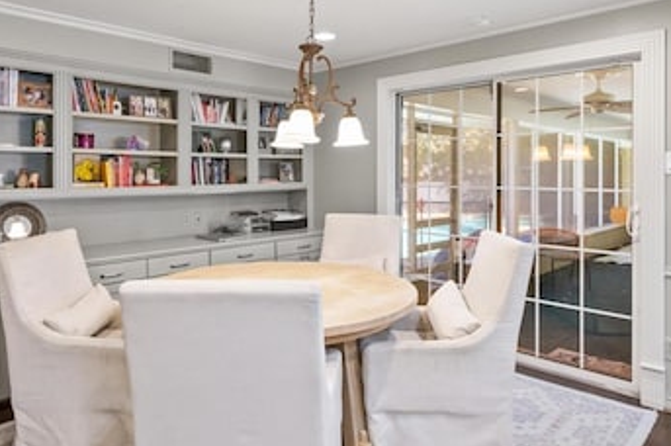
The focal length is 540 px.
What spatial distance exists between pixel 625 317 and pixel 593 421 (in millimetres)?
779

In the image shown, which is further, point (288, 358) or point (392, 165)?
point (392, 165)

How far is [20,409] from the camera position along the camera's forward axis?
7.46 ft

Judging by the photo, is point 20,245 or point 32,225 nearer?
point 20,245

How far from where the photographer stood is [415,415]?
2.31 m

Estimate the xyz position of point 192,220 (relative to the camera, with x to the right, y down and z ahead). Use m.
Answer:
(-1.17, -0.04, 4.35)

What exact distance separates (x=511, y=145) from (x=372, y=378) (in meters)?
2.15

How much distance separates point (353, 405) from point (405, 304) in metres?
0.47

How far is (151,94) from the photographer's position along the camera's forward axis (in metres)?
3.96

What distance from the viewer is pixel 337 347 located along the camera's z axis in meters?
2.32

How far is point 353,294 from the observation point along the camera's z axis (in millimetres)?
2506

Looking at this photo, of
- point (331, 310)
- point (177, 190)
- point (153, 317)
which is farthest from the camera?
point (177, 190)

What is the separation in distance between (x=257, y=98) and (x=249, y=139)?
361 mm

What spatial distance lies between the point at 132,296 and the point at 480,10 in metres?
2.67

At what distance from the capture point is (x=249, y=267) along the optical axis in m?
2.98

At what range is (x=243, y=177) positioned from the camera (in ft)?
15.0

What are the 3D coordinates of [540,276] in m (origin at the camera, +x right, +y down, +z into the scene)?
(1.36, 0.34, 3.72)

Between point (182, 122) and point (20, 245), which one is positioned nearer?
point (20, 245)

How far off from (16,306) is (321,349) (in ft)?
4.73

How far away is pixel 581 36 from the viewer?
3248 millimetres

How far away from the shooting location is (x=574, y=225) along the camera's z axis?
140 inches

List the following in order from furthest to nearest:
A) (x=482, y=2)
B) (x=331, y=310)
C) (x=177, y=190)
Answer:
(x=177, y=190) > (x=482, y=2) > (x=331, y=310)

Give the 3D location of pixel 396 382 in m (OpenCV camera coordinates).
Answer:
(0.24, 0.64, 2.27)
